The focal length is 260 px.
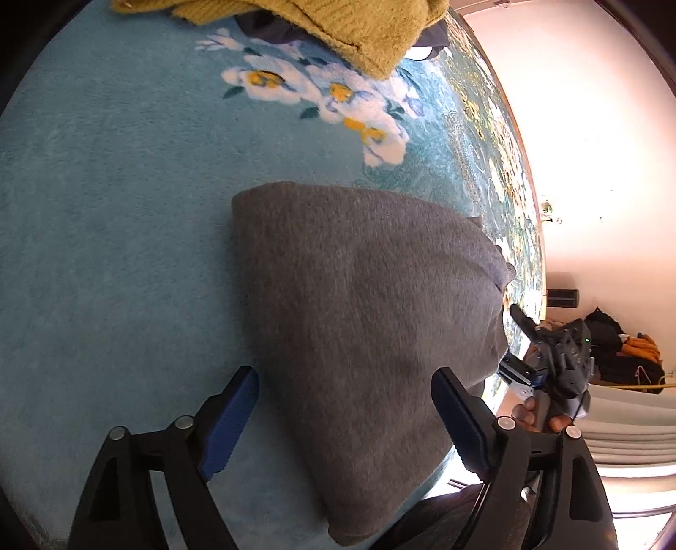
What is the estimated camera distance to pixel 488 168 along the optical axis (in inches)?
11.82

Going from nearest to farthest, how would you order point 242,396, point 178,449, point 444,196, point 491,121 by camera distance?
point 178,449 → point 242,396 → point 444,196 → point 491,121

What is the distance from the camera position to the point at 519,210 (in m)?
0.47

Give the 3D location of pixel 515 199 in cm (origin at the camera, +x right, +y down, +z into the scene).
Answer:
(37.3, -19.9, 43.9)

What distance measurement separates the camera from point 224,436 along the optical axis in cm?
7.1

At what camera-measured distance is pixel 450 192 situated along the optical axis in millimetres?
201

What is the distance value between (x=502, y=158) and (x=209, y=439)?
1.905 feet

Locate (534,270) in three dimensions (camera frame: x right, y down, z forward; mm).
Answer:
(596, -69, 635)

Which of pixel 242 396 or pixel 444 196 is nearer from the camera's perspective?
pixel 242 396

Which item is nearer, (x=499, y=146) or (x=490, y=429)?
(x=490, y=429)

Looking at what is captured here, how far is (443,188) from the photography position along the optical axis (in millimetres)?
193

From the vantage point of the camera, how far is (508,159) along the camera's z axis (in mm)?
447

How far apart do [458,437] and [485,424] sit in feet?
0.05

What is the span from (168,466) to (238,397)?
0.127ft

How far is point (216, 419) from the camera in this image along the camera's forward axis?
7.0cm

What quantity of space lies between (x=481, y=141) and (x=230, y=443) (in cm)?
43.1

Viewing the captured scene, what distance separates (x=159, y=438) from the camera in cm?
5.8
